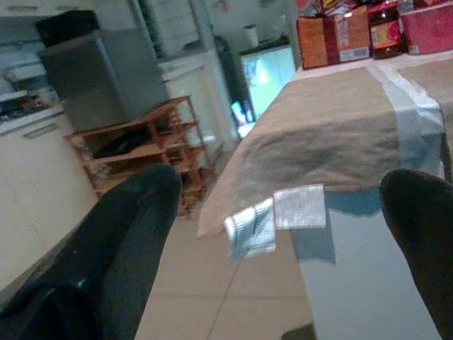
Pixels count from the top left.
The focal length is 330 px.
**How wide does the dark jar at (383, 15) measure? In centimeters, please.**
5.5cm.

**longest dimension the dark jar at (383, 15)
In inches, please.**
4.2in.

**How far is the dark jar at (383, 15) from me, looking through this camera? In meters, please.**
0.663m.

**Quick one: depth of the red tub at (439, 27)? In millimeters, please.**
589mm.

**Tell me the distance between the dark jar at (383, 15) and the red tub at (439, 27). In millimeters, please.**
116mm.

